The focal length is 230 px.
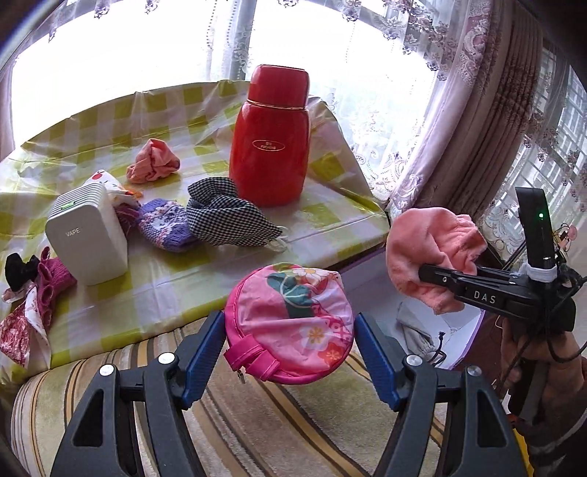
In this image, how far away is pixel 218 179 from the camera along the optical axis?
265mm

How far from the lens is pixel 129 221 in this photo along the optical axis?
262mm

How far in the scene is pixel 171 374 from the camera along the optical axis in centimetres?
6.6

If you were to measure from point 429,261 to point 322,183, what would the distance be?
30.5cm

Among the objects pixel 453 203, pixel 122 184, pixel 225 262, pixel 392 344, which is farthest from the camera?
pixel 453 203

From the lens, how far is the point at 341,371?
151 millimetres

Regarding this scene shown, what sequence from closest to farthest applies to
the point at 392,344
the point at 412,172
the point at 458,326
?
the point at 392,344 < the point at 458,326 < the point at 412,172

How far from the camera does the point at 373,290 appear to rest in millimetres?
463

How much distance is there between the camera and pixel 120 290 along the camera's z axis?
22.7 centimetres

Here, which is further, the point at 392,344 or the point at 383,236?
the point at 383,236

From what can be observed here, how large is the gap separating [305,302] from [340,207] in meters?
0.330

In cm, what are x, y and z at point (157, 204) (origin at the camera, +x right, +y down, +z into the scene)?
(-20.5, -7.6, 30.5)

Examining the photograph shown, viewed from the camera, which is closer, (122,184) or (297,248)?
(297,248)

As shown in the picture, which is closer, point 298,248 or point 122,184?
point 298,248

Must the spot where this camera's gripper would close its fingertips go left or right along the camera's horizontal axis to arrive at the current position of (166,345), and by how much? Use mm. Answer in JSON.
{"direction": "left", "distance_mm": 115}

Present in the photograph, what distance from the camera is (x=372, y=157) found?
1.077m

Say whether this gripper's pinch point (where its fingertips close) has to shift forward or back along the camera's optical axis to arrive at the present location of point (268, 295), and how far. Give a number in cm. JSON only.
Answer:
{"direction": "back", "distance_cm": 2.1}

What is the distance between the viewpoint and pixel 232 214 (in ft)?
0.831

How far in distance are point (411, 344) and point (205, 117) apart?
2.509 feet

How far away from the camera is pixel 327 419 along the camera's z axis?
114 mm

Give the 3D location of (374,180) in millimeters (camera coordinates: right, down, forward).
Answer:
(499, -429, 1222)

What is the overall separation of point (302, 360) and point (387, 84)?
1.100m

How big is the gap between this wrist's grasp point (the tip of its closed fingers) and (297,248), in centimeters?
19.7

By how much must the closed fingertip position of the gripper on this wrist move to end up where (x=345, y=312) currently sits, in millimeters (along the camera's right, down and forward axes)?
(29, -5, -20)

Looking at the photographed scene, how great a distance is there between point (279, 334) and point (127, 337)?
209 mm

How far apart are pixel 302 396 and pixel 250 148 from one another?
1.004 ft

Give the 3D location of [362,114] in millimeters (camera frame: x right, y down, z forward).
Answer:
(326, -620, 834)
